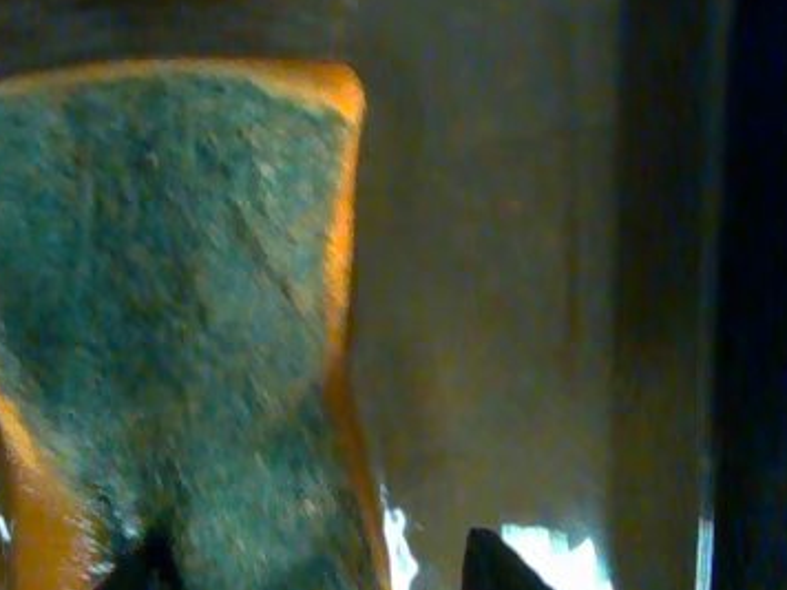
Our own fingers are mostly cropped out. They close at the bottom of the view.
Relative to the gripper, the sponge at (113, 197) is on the left.
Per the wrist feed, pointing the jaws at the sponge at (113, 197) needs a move up.
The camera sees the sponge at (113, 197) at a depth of 7 cm.
